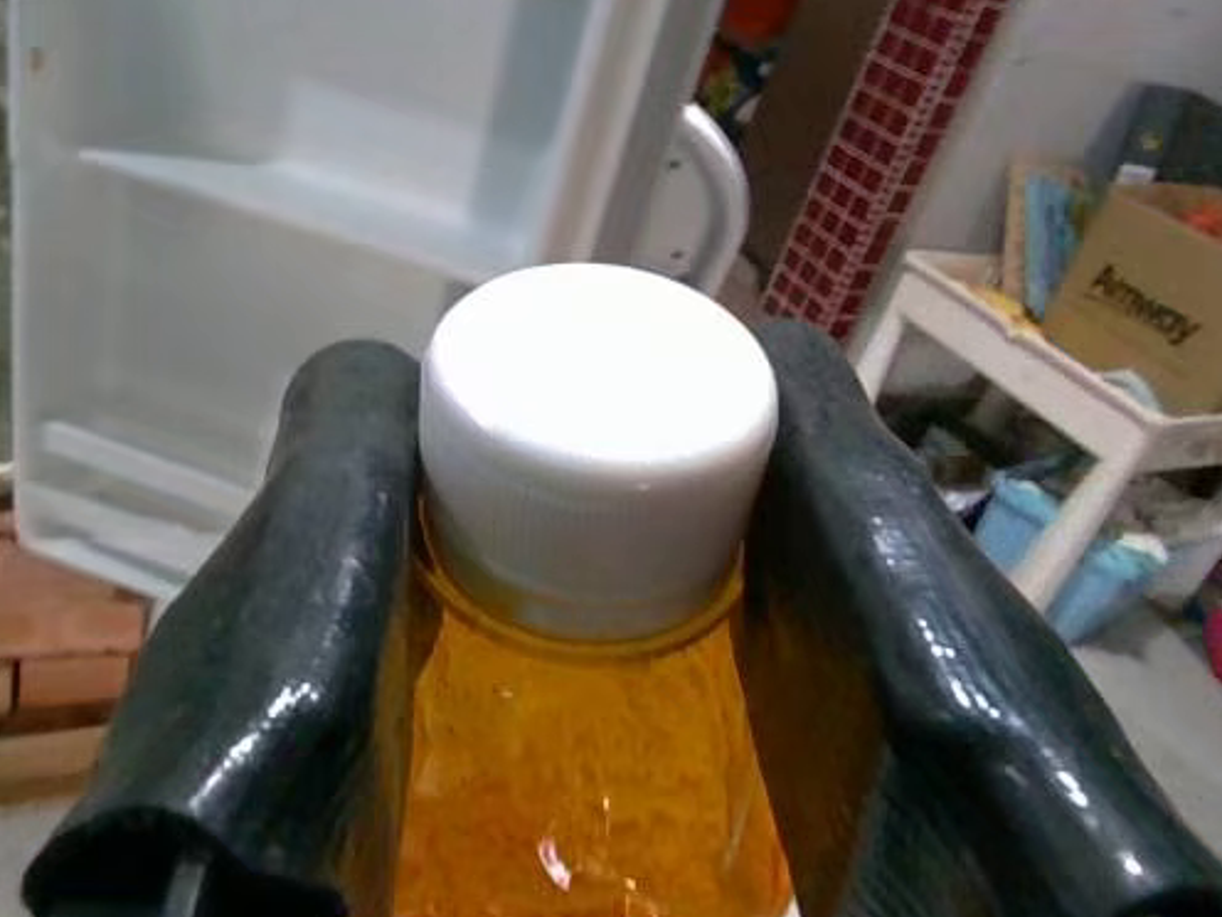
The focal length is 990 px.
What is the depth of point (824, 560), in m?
0.07
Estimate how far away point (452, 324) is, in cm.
8.2
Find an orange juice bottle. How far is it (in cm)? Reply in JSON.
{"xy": [587, 817], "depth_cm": 9.3}
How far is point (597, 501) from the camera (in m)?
0.07
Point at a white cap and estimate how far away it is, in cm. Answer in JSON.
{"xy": [599, 405], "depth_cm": 7.4}
